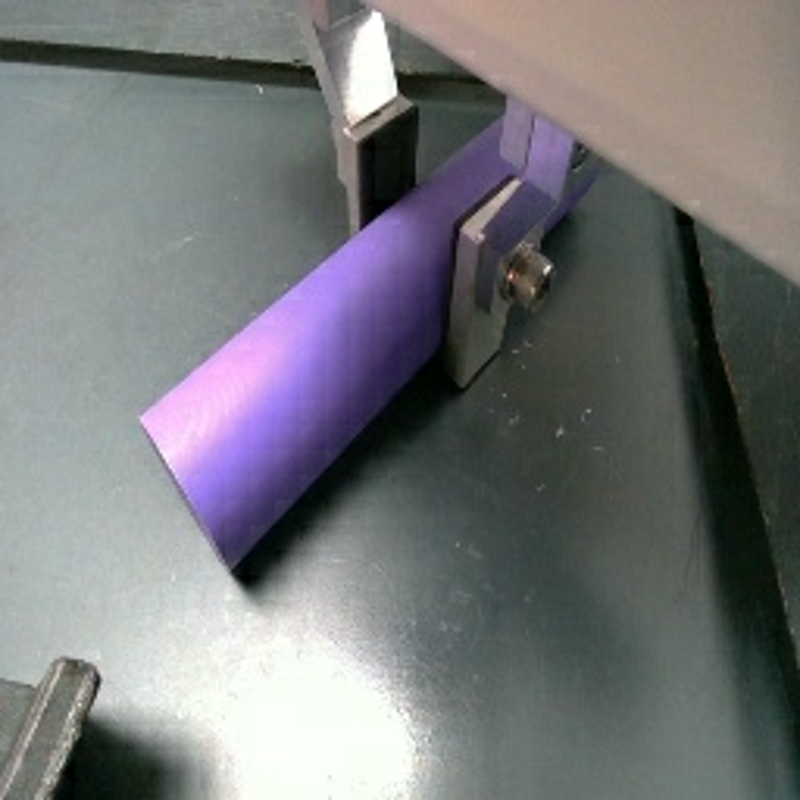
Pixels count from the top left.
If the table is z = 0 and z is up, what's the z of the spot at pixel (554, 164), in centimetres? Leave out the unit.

5.1

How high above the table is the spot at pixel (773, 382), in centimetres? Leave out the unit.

1.7

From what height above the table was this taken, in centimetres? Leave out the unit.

10.9

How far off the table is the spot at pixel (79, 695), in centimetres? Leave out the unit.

3.6

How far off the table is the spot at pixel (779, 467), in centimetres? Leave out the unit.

1.5

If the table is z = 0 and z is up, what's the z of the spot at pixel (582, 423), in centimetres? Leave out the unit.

0.0

